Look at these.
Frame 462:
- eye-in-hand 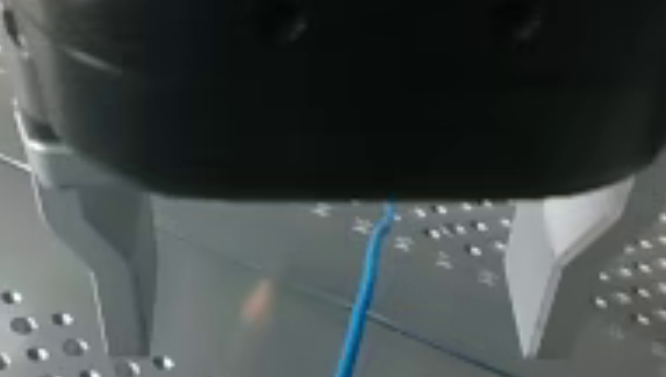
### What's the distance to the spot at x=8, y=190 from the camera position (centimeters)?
The camera is 41.8 cm from the spot at x=8, y=190.

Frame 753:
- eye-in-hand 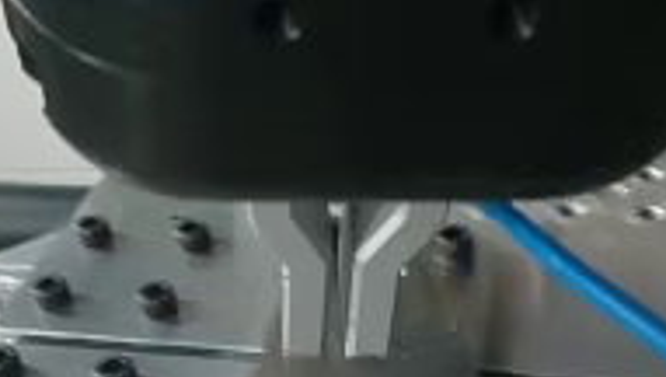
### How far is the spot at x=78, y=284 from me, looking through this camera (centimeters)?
That's 27.9 cm.

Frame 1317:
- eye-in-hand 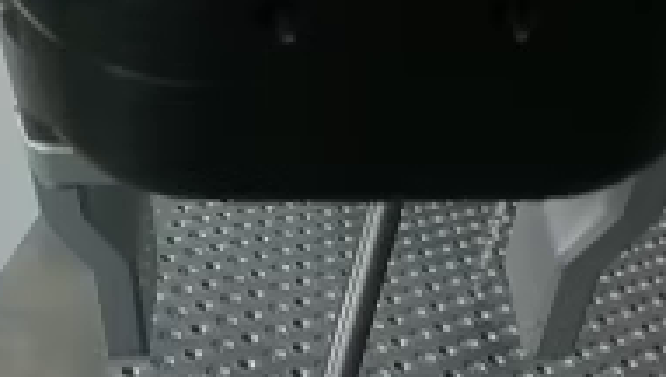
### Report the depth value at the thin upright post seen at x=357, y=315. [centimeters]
The camera is 33.9 cm from the thin upright post seen at x=357, y=315.

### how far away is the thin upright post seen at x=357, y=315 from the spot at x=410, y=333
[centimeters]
I'd say 10.4 cm.

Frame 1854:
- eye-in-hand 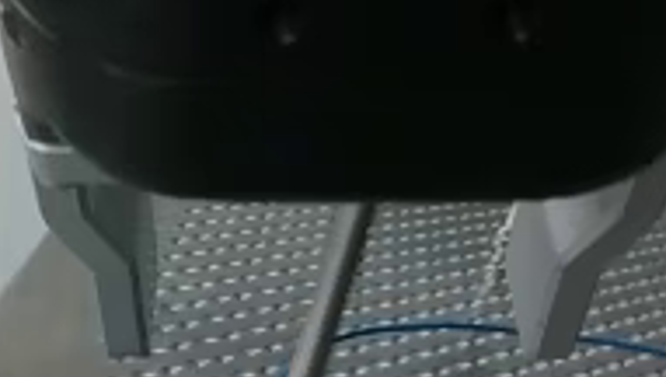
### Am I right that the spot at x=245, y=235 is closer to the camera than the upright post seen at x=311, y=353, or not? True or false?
false

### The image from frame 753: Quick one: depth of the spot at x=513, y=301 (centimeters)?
25.7 cm.

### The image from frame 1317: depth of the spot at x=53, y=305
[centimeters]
It's about 39.4 cm away.

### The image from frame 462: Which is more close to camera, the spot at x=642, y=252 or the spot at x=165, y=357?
The spot at x=165, y=357 is closest.

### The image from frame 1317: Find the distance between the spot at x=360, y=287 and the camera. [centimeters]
The depth is 33.6 cm.

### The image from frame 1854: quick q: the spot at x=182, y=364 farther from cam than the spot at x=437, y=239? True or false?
false

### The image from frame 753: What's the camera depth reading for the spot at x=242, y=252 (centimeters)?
Depth: 28.6 cm.

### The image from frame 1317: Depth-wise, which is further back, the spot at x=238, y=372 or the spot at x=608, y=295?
The spot at x=608, y=295 is further away.

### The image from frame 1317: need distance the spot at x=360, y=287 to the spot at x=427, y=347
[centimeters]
Roughly 10.3 cm.

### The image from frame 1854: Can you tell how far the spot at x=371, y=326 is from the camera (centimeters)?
52.1 cm from the camera.

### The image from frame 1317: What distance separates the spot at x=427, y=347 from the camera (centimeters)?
That's 42.8 cm.

